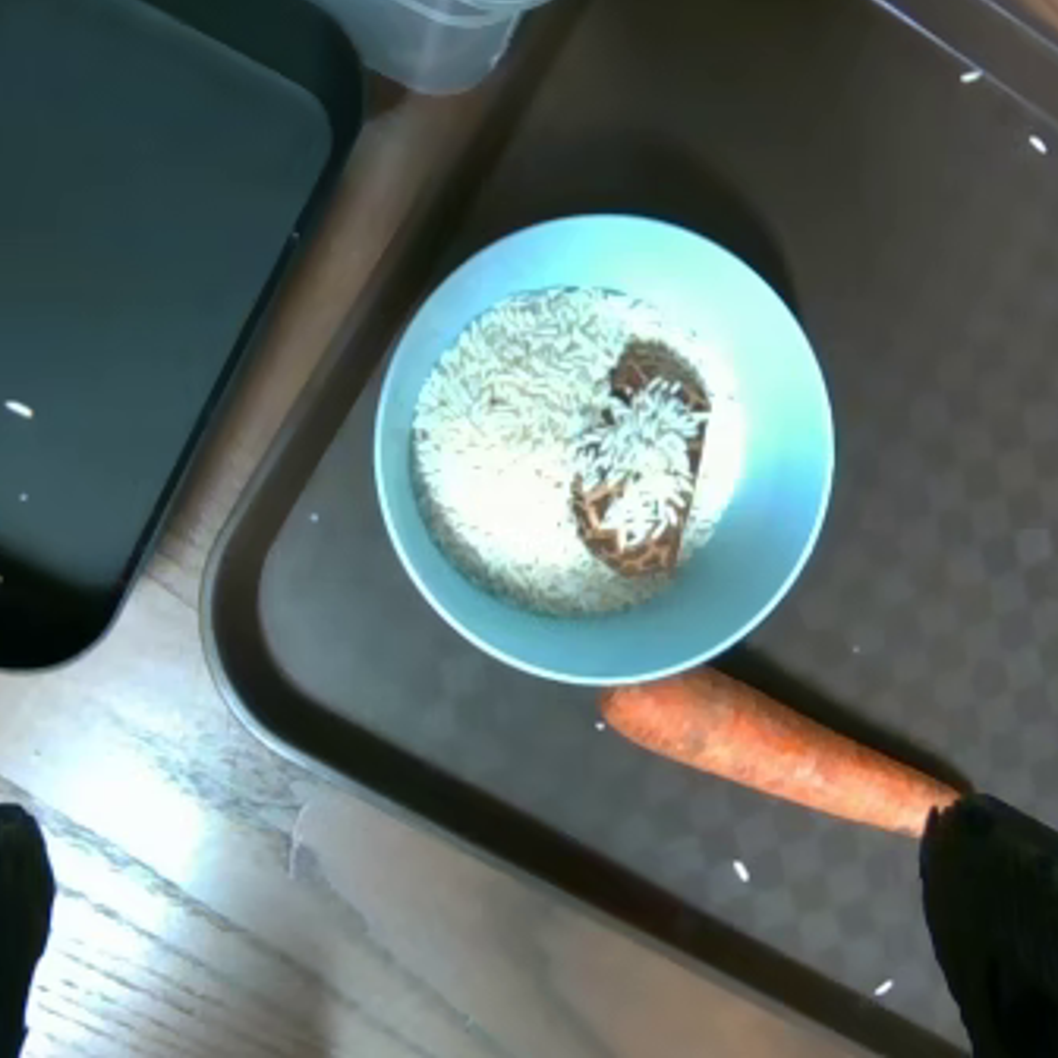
<question>the light-blue bowl, width
A: 12.1 cm B: 26.2 cm C: 17.8 cm</question>
<answer>A</answer>
<question>What's the depth to the carrot?
A: 50.6 cm B: 28.5 cm</question>
<answer>B</answer>
